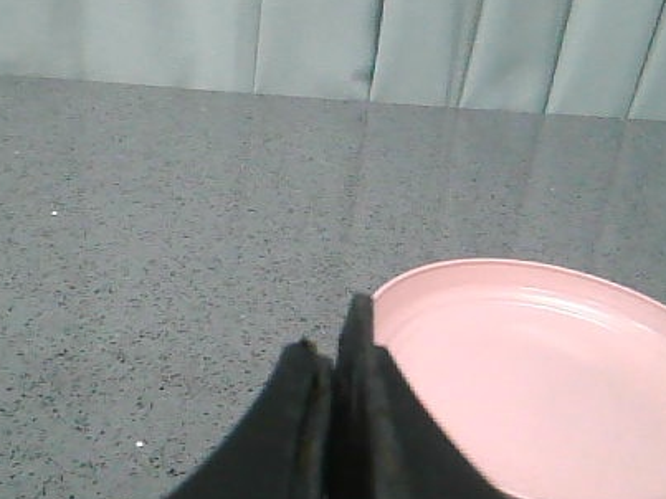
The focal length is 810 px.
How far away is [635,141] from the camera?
31.15 inches

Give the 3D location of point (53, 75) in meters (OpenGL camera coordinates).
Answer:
(-0.260, 0.163, -0.757)

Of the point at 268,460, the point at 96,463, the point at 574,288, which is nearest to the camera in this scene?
the point at 268,460

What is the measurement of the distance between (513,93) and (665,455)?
532 millimetres

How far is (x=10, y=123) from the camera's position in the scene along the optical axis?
647 mm

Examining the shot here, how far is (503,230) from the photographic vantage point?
578 millimetres

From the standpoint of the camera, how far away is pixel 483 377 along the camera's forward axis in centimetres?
41.1

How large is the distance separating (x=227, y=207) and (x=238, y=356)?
0.17 meters

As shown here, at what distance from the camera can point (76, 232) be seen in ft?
1.66

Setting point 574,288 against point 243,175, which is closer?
point 574,288

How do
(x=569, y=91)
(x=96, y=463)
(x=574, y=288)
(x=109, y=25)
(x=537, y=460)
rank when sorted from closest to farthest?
(x=96, y=463), (x=537, y=460), (x=574, y=288), (x=109, y=25), (x=569, y=91)

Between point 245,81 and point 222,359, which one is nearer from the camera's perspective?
point 222,359

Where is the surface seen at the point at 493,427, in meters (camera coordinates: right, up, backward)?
(0.074, -0.082, -0.378)

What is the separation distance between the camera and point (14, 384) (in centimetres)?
37.4

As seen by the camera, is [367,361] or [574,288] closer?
[367,361]

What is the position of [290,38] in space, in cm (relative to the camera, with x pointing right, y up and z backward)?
(-4.1, 20.1, -76.7)

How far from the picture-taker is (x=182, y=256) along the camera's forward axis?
0.49m

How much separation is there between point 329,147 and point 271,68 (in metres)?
0.14

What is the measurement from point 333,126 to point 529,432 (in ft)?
1.35

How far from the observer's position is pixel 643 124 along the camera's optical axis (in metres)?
0.85

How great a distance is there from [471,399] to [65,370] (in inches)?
7.62

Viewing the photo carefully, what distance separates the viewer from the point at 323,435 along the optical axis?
106mm

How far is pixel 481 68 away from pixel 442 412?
512mm
